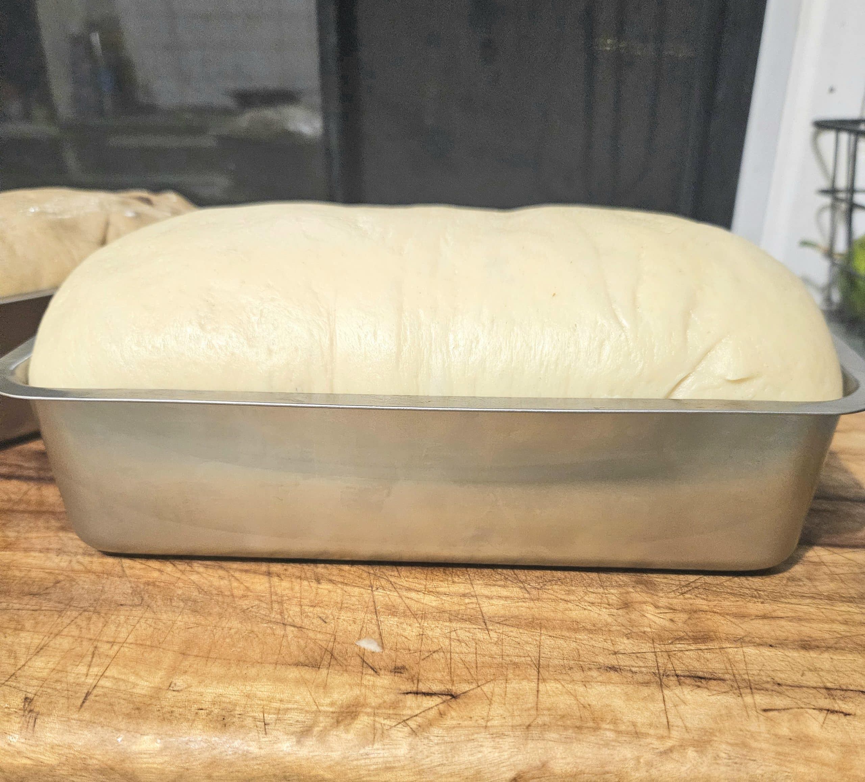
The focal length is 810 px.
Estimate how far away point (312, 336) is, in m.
0.236
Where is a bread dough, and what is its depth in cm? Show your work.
Position in the image: (441, 306)
Edges: (54, 300), (816, 312)
Apparent size = sqrt((816 - 54)**2 + (312 - 300)**2) = 762 px
Actual size ~ 22.5 cm
Depth = focal length * actual size / apparent size = 810 * 22.5 / 762 = 23.9 cm
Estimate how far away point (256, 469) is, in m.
0.231
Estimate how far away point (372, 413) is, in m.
0.219
